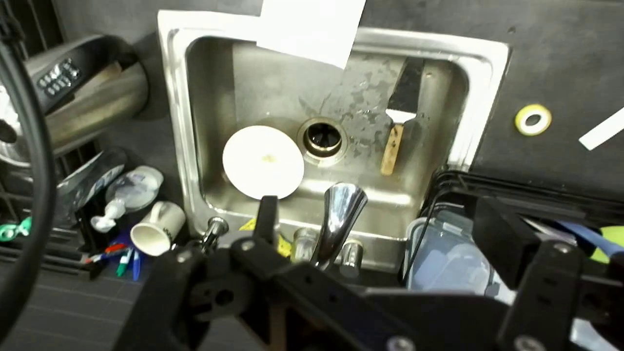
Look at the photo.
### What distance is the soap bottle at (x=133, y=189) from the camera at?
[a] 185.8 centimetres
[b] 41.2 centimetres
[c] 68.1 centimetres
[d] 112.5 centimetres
[c]

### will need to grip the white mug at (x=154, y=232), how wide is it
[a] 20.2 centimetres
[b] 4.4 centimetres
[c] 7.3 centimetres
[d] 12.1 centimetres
[c]

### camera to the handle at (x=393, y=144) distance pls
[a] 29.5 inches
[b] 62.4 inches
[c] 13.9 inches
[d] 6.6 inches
[a]

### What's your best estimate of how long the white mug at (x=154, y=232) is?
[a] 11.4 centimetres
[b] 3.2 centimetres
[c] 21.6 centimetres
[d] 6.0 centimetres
[a]

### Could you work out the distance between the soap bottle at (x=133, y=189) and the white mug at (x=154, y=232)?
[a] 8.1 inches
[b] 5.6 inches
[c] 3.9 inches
[c]

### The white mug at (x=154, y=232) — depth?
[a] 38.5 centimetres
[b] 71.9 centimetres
[b]

